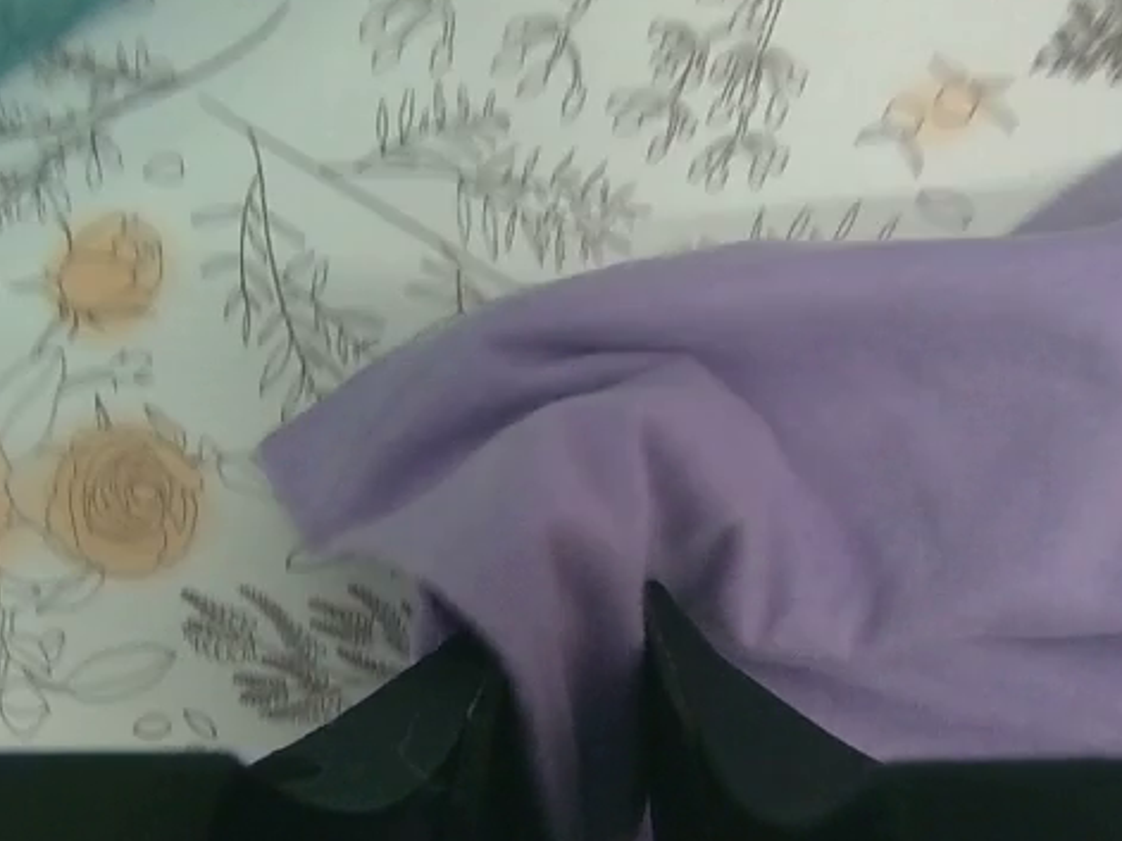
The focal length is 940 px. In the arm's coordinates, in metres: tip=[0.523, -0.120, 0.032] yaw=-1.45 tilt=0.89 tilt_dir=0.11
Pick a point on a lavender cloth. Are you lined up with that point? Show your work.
Lavender cloth: pixel (1015, 496)
Going straight down, the gripper lands at: (582, 600)
Error right in the picture: about 0.072 m
Error up in the picture: about 0.017 m
Picture right, in the arm's axes = (cos(yaw), sin(yaw)) = (cos(-1.45), sin(-1.45)) = (0.121, -0.993)
Picture up, in the arm's axes = (-sin(yaw), cos(yaw)) = (0.993, 0.121)
Move = error right * picture right + error up * picture up = 0.072 * (0.121, -0.993) + 0.017 * (0.993, 0.121) = (0.026, -0.069) m
New position = tip + move = (0.523, -0.120) + (0.026, -0.069) = (0.549, -0.189) m
Distance to move = sqrt(0.026^2 + (-0.069)^2) = 0.074 m
Lined up (within 0.02 m)? 0.074 >= 0.02, so no
